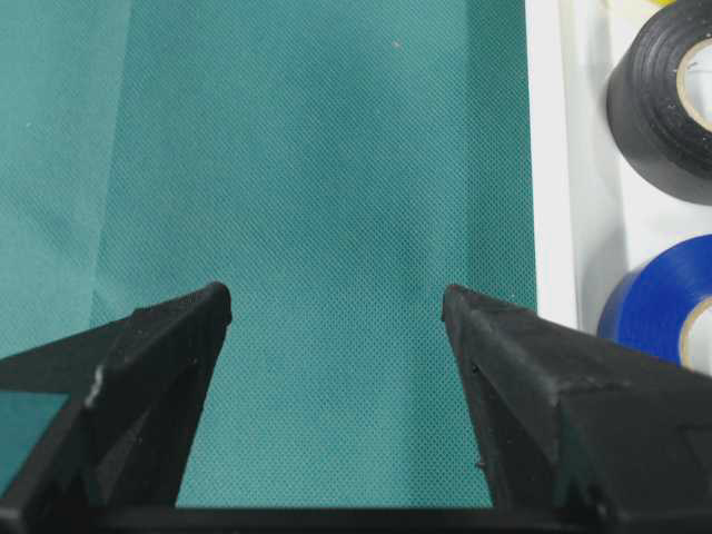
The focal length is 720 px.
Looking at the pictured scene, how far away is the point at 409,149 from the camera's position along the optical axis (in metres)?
0.25

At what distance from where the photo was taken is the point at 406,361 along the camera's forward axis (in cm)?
23.6

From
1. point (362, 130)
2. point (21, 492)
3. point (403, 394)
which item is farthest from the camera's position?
point (362, 130)

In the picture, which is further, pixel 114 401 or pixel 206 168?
pixel 206 168

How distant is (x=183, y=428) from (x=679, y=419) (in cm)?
8.1

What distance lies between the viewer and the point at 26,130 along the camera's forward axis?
0.832 ft

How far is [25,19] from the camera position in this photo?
264 mm

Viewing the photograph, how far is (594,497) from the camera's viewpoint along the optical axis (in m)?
0.08

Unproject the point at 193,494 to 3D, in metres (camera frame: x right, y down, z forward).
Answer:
(-0.050, 0.068, 0.225)

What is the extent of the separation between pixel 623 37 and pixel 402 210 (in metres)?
0.10

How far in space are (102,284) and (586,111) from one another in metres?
0.18

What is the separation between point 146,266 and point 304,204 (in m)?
0.06

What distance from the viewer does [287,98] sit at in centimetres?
25.8

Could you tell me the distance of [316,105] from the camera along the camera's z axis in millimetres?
257

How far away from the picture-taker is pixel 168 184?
0.25 metres

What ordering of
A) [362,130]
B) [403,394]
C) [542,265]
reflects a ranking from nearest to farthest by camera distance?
[542,265] → [403,394] → [362,130]

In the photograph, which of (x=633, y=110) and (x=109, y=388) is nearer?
(x=109, y=388)

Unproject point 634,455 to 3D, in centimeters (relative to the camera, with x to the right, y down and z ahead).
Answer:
(3.1, 1.9, 7.9)

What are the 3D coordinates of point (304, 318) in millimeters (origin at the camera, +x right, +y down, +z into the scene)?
(-16, 14, 239)

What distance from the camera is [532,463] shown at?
12.0 cm

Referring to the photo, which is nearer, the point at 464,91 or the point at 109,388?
the point at 109,388
